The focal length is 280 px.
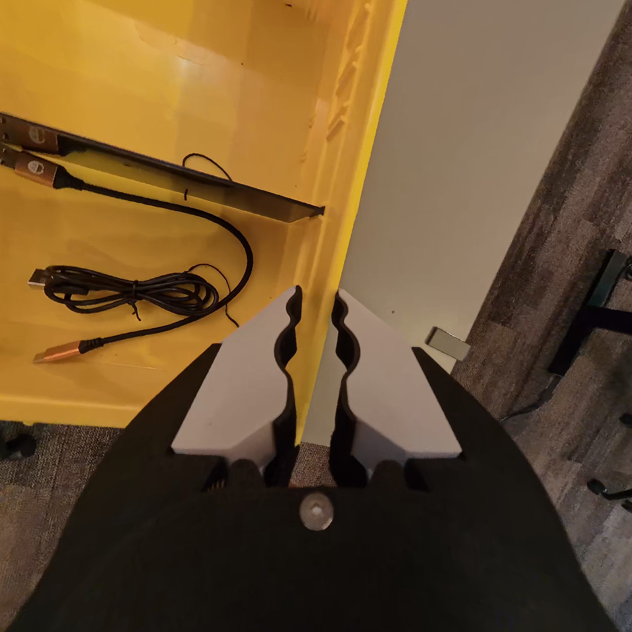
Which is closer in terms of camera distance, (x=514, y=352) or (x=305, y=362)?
(x=305, y=362)

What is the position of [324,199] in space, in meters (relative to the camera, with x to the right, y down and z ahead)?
(0.004, -0.065, 0.156)

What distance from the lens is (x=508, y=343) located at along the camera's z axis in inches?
45.70

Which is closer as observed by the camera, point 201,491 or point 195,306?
point 201,491

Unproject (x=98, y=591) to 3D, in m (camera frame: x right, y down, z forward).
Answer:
(-0.032, 0.040, 0.040)

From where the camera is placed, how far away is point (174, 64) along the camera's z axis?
17.7 cm

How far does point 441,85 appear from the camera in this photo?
21.7 centimetres

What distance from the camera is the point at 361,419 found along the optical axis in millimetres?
70

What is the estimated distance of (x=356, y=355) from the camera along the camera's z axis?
0.091 metres

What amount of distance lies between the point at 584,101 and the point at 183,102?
1.453m

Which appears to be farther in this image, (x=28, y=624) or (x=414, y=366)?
(x=414, y=366)

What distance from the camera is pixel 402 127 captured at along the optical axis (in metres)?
0.218

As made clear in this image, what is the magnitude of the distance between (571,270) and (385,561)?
1527mm

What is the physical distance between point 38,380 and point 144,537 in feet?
0.588

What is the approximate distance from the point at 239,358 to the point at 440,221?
0.727 ft

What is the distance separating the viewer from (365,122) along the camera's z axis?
12.4 cm

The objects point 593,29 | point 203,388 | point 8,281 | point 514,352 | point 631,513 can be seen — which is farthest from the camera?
point 631,513

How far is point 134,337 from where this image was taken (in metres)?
0.199

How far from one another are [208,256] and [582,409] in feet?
6.087

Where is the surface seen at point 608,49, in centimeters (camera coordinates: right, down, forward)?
(99.9, -91.2, 97.8)

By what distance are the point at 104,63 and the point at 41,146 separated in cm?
6.6

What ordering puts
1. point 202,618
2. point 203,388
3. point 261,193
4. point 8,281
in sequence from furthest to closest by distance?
point 8,281, point 261,193, point 203,388, point 202,618

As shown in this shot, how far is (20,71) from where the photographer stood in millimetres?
162
